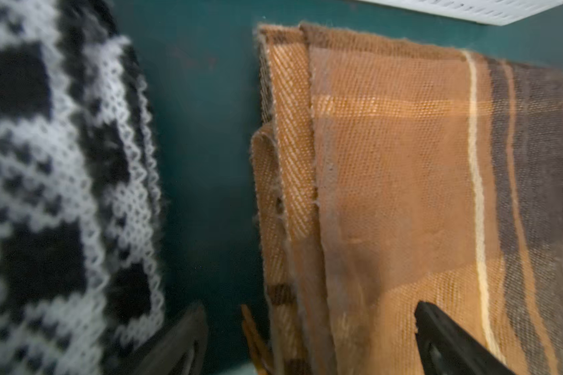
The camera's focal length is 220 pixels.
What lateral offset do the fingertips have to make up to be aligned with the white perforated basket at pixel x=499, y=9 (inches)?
Right: 5.4 inches
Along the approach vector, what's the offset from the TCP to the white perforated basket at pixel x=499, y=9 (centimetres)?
14.2 centimetres
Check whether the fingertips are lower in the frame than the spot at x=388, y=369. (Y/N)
N
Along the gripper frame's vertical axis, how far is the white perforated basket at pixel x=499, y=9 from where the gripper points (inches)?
Up: 4.9 inches
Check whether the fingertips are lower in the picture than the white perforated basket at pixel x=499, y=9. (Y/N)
Y
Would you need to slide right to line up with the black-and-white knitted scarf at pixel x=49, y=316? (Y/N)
N
